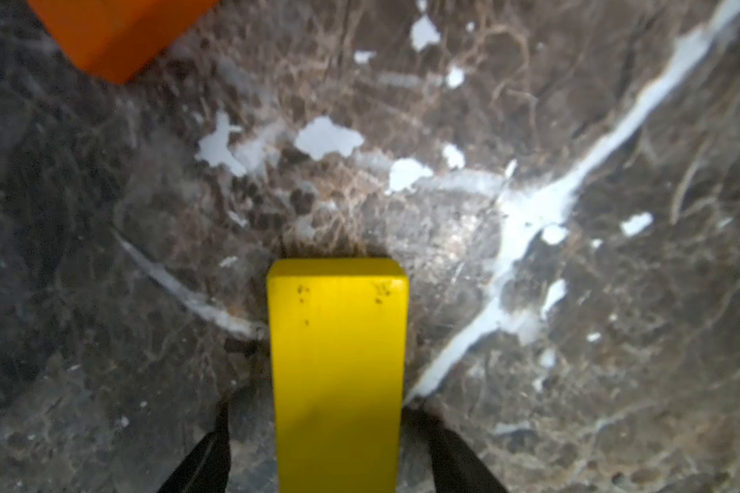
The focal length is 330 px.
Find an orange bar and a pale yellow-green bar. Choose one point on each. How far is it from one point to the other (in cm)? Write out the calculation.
Orange bar: pixel (113, 18), depth ≈ 5.7 cm
Pale yellow-green bar: pixel (338, 302), depth ≈ 7.0 cm
Difference in the image plane ≈ 6.2 cm
Depth difference = 7.0 − 5.7 = 1.3 cm
Straight-line distance = √(difference in the image plane² + depth difference²) = √(6.2² + 1.3²) = 6.3 cm
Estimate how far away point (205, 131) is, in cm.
7.4
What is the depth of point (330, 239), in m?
0.08
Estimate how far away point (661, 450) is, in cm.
9.7
